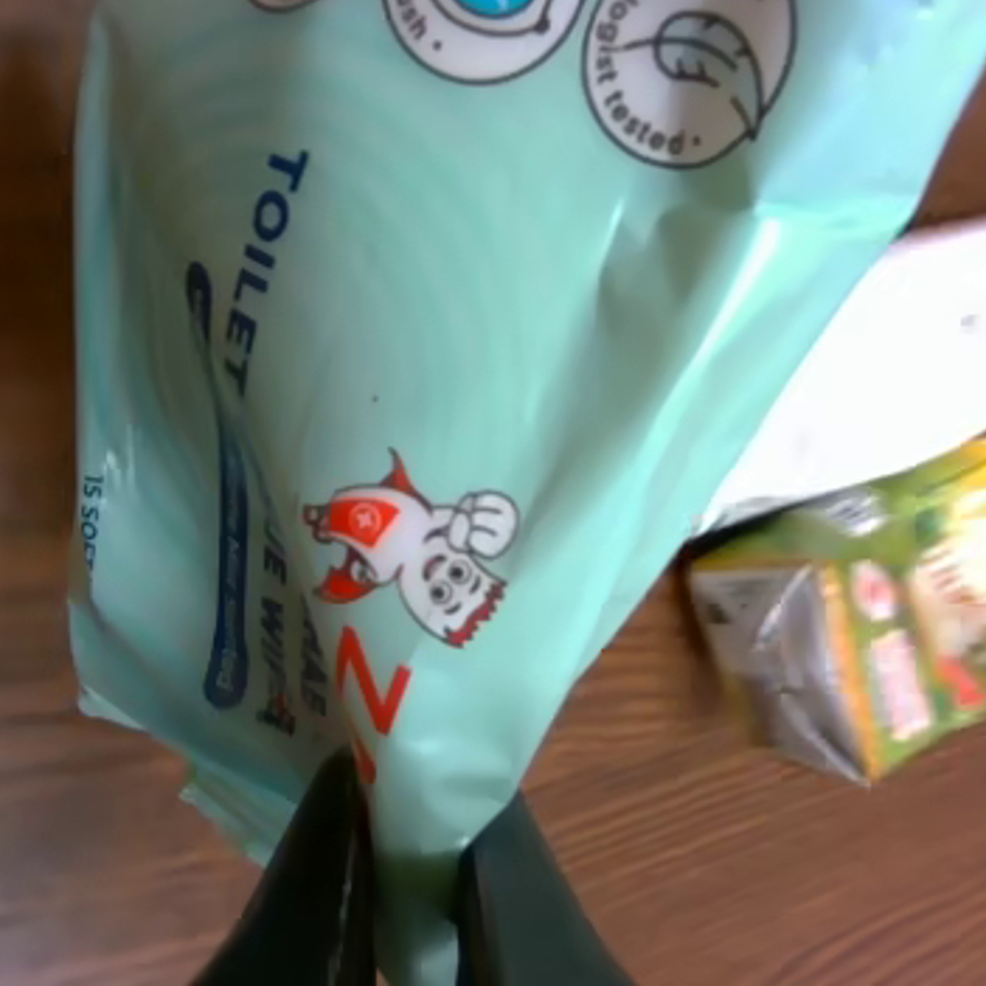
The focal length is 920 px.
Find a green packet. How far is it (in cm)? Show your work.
Position in the image: (891, 605)
Endpoints: (861, 488), (977, 719)
Apparent span = √((977 - 861)² + (719 - 488)²) = 258 px
Real span ≈ 6.2 cm
Depth = focal length · real span / apparent span = 920 · 6.2 / 258 = 22.1 cm
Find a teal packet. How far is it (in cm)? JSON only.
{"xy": [493, 209], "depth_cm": 6.6}
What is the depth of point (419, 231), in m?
0.067
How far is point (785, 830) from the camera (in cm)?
29.2
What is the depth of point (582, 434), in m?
0.068
